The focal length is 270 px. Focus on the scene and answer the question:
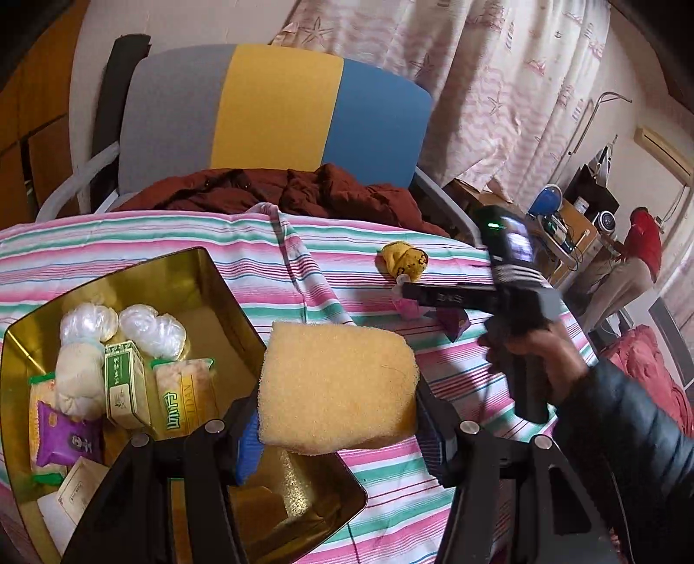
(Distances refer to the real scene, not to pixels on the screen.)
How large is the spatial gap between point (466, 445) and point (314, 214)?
2.116 feet

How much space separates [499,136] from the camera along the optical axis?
87.2 centimetres

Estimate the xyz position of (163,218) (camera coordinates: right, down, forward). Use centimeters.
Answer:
(-27.5, -13.3, 33.4)

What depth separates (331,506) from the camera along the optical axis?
0.165m

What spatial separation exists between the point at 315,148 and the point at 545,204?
166.4 cm

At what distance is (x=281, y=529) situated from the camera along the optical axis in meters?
0.141

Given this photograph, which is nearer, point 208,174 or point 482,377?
point 482,377

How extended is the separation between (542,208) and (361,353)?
204.3 centimetres

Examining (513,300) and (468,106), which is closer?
(513,300)

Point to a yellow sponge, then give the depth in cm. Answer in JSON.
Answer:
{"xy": [335, 384], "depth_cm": 9.9}

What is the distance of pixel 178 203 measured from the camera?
49.1 centimetres

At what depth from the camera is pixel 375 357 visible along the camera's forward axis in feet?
0.358

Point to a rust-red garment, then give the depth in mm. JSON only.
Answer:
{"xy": [281, 191], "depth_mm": 728}

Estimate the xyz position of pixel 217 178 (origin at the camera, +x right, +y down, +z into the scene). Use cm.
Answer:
(-28.8, -29.0, 52.7)

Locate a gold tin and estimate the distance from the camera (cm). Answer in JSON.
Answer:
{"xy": [203, 278], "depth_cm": 26.6}

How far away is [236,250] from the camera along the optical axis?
330mm

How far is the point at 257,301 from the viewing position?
28.4 centimetres

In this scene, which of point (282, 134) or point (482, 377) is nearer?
point (482, 377)

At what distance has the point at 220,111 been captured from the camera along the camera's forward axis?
61.6cm

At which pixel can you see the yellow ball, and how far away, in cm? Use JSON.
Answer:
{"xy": [404, 257], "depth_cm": 36.8}

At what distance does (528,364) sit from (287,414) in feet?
0.737
